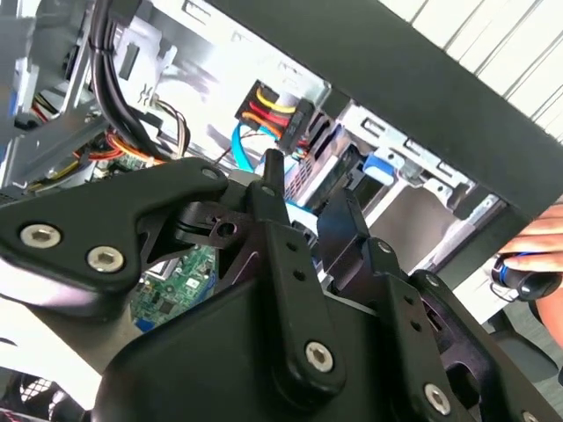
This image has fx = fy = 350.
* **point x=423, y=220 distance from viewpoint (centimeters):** 25.1
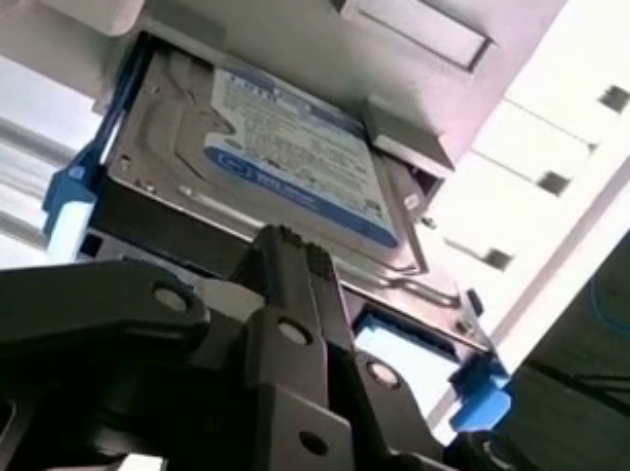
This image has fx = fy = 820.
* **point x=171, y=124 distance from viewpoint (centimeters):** 21.3
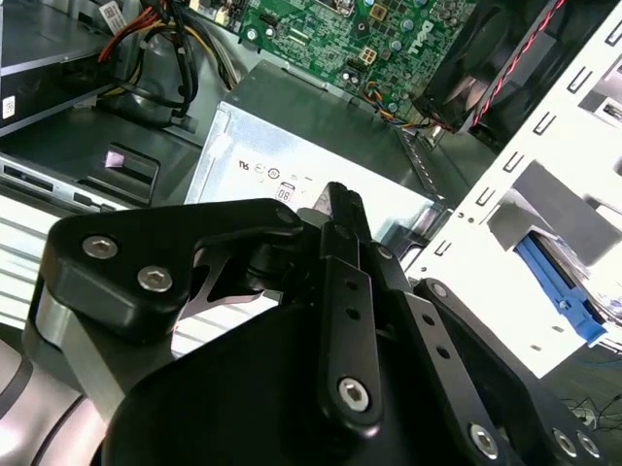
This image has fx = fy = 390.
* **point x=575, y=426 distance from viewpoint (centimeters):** 8.2
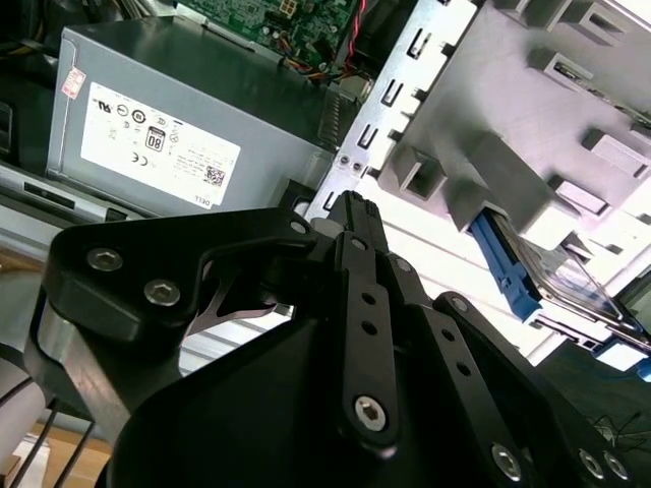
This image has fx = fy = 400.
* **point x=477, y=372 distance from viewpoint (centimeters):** 8.6
